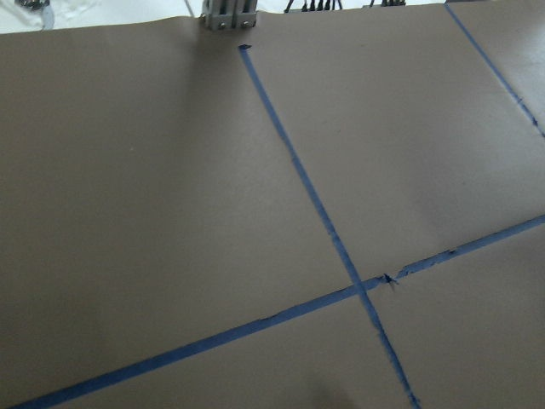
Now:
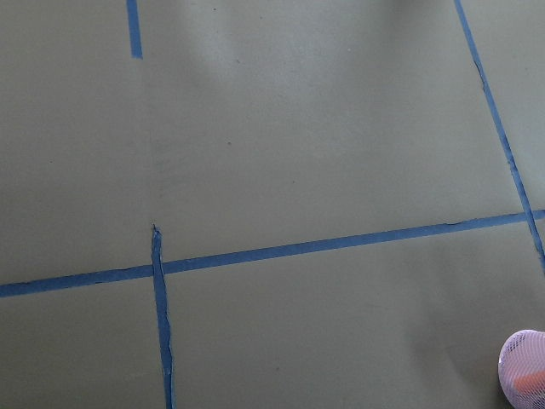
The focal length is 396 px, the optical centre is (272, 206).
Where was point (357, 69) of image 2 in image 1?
[145, 168]
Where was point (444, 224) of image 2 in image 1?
[259, 321]
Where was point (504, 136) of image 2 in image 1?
[321, 206]
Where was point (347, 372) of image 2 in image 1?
out of view
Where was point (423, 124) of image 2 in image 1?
[226, 213]
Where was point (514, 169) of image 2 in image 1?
[336, 239]
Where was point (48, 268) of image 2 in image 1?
out of view
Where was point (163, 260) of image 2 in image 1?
out of view
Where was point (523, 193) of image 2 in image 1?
[349, 264]
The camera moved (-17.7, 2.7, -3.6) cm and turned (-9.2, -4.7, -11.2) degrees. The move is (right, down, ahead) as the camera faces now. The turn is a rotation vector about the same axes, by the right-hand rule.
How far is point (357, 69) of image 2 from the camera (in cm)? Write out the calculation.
Match in image 1: (145, 168)
Lens distortion: small
Without the rotation = (145, 168) rotated by (9.2, 4.7, 11.2) degrees = (192, 83)
Disparity in x = 192 − 357 = -165 px
Pixels from centre = 192 − 272 = -80 px
Depth = (focal length × move right − pixels from centre × move ahead) / disparity = (396 × (-17.7) − (-80) × (-3.6)) / (-165) = (-7009.2 − 288) / (-165) = -7297.2 / (-165) = 44.2 cm
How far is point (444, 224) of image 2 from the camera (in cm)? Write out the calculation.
Match in image 1: (259, 321)
Lens distortion: small
Without the rotation = (259, 321) rotated by (9.2, 4.7, 11.2) degrees = (276, 253)
Disparity in x = 276 − 444 = -168 px
Pixels from centre = 276 − 272 = 4 px
Depth = (focal length × move right − pixels from centre × move ahead) / disparity = (396 × (-17.7) − 4 × (-3.6)) / (-168) = (-7009.2 − (-14.4)) / (-168) = -6994.8 / (-168) = 41.6 cm
